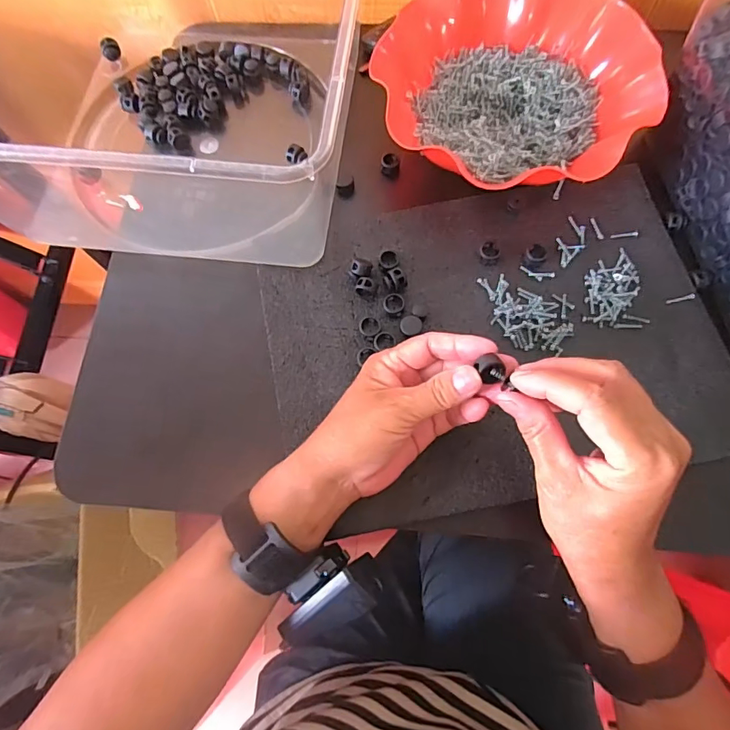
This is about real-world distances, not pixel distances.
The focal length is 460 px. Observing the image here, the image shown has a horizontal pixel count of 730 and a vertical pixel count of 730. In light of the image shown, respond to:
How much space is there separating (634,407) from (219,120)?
1.470ft

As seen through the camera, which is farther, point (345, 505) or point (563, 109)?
point (563, 109)

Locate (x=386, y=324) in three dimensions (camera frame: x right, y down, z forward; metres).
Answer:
(0.017, -0.032, 0.363)

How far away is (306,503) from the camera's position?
11.02 inches

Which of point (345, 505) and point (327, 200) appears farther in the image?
point (327, 200)

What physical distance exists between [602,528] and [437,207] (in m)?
0.278

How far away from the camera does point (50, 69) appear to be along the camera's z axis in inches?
23.98

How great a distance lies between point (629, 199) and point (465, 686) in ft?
1.404

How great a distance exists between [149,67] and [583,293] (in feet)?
1.527

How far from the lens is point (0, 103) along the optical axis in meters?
0.574

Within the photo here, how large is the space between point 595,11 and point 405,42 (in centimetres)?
16.6

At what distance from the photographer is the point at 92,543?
48.0cm

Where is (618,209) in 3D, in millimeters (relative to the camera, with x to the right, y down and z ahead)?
(213, -130, 387)

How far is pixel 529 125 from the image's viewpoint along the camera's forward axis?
406 mm

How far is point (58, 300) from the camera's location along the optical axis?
0.692 meters

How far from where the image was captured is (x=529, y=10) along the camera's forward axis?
423 mm

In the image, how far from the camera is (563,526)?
0.807ft

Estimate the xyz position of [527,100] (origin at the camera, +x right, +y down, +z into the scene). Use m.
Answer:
(0.146, -0.238, 0.414)

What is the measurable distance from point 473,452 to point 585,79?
352 mm

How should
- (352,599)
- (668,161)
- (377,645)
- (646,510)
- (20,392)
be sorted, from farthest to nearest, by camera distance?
(20,392) > (377,645) > (668,161) > (352,599) > (646,510)

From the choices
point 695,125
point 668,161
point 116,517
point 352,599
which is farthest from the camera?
point 116,517

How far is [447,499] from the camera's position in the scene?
32.0cm

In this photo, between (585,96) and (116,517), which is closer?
(585,96)
